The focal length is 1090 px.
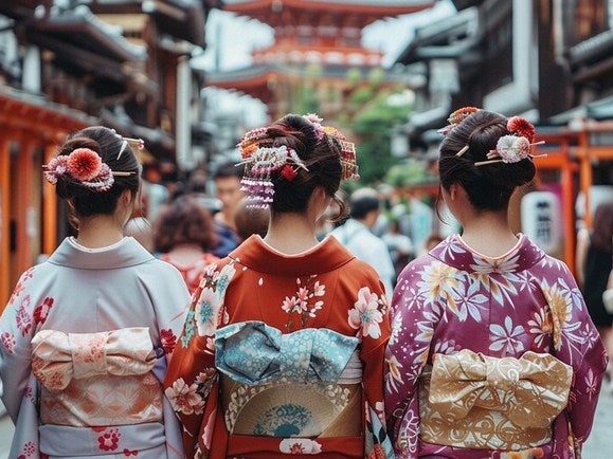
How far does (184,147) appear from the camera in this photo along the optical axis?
38.6m

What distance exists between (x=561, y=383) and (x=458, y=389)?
0.36 metres

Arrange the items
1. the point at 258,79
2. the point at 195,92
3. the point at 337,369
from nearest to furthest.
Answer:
the point at 337,369, the point at 195,92, the point at 258,79

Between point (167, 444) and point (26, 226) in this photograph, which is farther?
point (26, 226)

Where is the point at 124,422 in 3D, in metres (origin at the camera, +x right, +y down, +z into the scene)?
(-0.66, 0.70, 3.94)

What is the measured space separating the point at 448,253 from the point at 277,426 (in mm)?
840

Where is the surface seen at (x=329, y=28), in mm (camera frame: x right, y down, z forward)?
(1209, -10468, 56526)

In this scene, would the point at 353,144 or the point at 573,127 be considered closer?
the point at 353,144

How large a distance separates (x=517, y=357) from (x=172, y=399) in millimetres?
1223

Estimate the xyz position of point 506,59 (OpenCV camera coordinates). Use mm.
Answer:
(4498, -3820, 24463)

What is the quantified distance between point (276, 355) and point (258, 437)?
0.32m

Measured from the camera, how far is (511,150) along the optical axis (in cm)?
373

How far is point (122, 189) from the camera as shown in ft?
13.4

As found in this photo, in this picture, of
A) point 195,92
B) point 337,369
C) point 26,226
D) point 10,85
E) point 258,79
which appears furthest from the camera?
point 258,79

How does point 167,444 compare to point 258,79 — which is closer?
point 167,444

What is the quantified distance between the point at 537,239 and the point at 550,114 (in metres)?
5.13

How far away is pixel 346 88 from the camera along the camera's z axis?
5483 cm

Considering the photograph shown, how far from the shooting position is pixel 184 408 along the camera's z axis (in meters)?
3.87

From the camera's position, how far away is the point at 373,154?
37614 millimetres

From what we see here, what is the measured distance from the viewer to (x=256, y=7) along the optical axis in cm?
5436

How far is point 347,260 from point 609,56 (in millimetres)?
14001

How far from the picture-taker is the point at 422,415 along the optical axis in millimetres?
3768

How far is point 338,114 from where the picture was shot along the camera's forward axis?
134 ft
